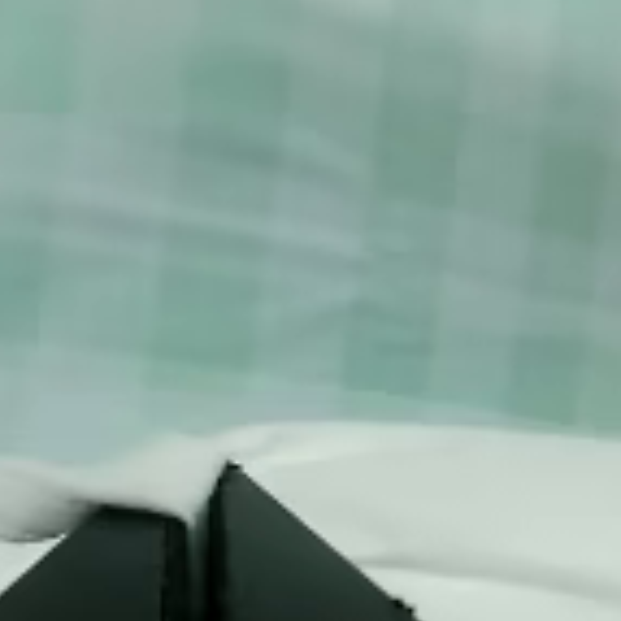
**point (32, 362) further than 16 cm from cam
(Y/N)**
Y

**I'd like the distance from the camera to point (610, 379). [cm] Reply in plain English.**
The camera sees point (610, 379) at a depth of 44.9 cm.

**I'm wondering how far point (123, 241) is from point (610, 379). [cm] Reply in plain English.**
The distance separating point (610, 379) and point (123, 241) is roughly 22.2 cm.

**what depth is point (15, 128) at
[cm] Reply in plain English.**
The distance between the lens and point (15, 128) is 32.2 cm.

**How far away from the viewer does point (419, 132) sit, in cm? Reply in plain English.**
Looking through the camera, point (419, 132) is about 40.0 cm away.

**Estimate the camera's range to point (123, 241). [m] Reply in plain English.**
Point (123, 241) lies at roughly 0.340 m from the camera.

